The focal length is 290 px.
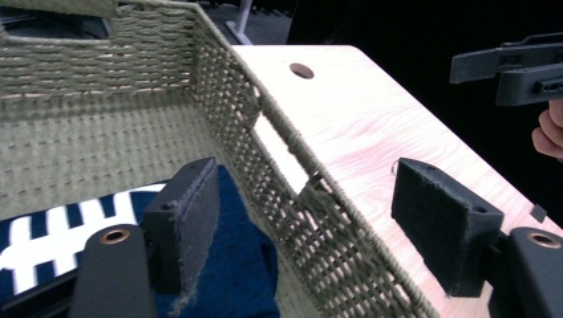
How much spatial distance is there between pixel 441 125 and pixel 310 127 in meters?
0.338

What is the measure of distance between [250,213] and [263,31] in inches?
82.77

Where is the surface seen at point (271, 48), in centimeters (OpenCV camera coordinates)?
(-1.7, -21.4, 55.5)

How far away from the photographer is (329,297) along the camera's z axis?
0.236 metres

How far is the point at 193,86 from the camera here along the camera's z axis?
37.1 cm

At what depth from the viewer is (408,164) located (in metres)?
0.095

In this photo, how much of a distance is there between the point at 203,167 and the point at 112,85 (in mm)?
305

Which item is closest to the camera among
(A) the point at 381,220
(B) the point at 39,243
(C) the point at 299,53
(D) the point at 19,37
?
(B) the point at 39,243

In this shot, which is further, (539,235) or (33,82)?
(33,82)

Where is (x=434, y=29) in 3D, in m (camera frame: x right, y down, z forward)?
(0.566, -0.472, 1.043)

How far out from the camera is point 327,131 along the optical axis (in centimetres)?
44.3

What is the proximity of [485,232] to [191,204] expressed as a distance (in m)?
0.074

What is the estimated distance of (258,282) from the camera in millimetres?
211

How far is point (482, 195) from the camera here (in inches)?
18.98

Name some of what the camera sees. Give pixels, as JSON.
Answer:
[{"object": "woven basket", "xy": [266, 133]}]

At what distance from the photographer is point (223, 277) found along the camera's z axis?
0.204m

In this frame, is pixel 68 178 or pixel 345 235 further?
pixel 68 178

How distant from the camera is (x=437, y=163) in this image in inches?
19.52
